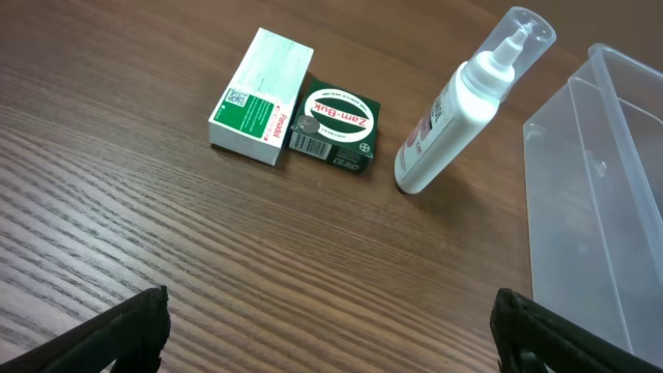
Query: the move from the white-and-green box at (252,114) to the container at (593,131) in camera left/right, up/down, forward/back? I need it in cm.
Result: 25.9 centimetres to the right, 0.7 centimetres down, 2.3 centimetres forward
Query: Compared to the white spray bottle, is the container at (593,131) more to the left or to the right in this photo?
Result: Right
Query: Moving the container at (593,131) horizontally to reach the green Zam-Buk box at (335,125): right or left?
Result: Left
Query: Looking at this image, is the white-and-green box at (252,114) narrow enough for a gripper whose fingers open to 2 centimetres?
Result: No
